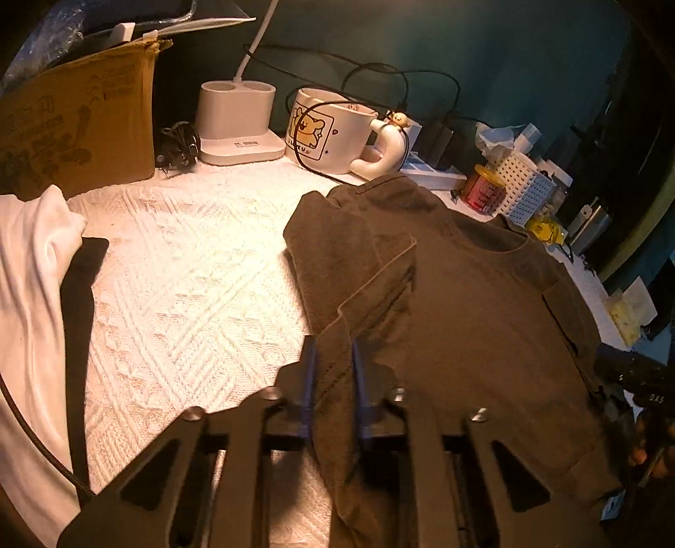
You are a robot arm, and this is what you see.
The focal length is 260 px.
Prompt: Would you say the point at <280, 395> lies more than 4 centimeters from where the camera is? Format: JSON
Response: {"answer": true}

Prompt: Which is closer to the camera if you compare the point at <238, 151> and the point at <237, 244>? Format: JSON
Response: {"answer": "point at <237, 244>"}

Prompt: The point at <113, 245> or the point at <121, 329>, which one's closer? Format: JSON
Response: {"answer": "point at <121, 329>"}

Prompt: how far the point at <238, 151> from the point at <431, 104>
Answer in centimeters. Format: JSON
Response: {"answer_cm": 25.5}

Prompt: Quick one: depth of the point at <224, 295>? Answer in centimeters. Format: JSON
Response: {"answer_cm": 14.2}

